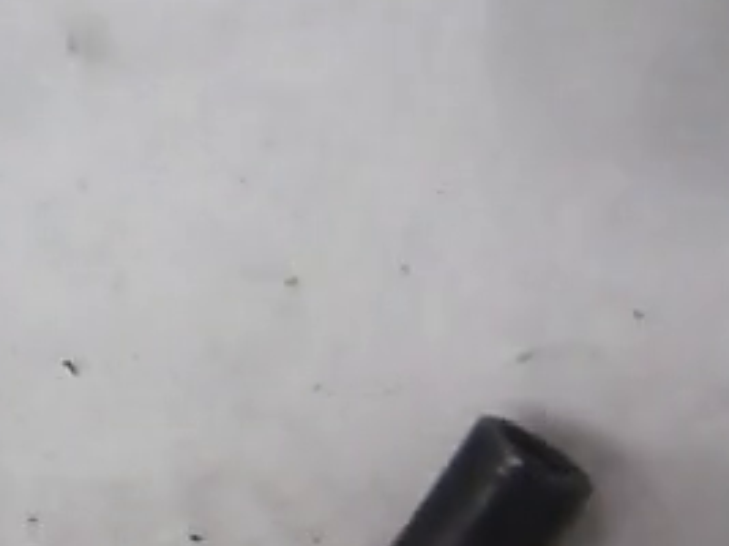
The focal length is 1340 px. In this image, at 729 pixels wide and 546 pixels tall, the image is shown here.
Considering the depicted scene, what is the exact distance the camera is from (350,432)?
209 mm

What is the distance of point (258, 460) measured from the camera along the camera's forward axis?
21.4 cm

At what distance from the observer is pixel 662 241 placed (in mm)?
197

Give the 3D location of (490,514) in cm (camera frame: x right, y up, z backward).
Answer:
(1.7, -3.3, -18.6)

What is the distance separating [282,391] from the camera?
0.701 ft

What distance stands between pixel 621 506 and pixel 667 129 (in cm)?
5.4

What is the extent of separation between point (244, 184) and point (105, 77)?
0.033 metres

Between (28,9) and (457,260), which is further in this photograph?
(28,9)

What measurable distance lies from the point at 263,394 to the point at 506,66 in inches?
2.47

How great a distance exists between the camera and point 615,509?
0.196 m

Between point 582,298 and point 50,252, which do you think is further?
point 50,252

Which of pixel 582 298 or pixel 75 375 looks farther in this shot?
pixel 75 375

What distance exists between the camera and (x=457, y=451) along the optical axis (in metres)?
0.194

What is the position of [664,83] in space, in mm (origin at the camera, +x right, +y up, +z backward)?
(42, 27, -200)

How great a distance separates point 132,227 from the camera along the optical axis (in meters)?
0.224

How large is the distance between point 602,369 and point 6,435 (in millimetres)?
103

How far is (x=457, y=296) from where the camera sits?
206mm

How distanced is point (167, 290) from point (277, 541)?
0.149 ft

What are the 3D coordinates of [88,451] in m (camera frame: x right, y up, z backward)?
(-0.047, -0.030, -0.224)

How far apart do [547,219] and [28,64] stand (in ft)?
0.312

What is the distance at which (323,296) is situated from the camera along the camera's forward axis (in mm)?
213
